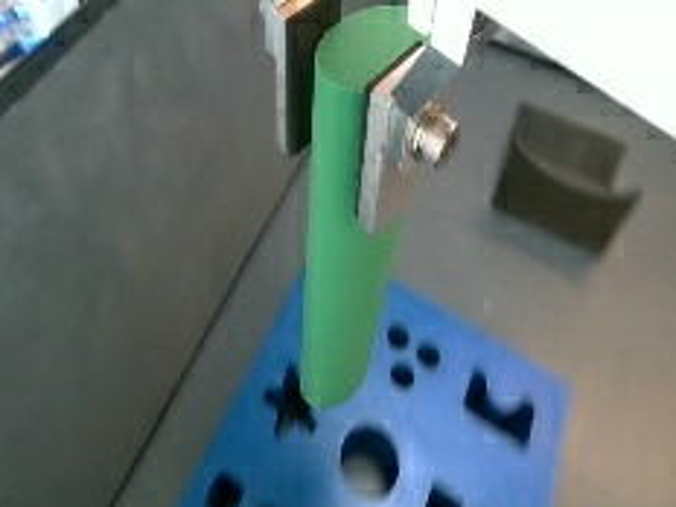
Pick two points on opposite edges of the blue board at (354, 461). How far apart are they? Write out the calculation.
Actual size ≈ 24.5 cm
Edges: (213, 438), (552, 494)
Apparent size = √((552 - 213)² + (494 - 438)²) = 344 px
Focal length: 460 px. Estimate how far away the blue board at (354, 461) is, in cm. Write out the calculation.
Depth = focal length · actual size / apparent size = 460 · 24.5 / 344 = 32.8 cm
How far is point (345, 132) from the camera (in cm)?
13.2
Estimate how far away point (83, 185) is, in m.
0.363
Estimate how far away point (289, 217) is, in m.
0.499
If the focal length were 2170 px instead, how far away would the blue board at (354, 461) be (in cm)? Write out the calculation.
Depth = focal length · actual size / apparent size = 2170 · 24.5 / 344 = 154.5 cm
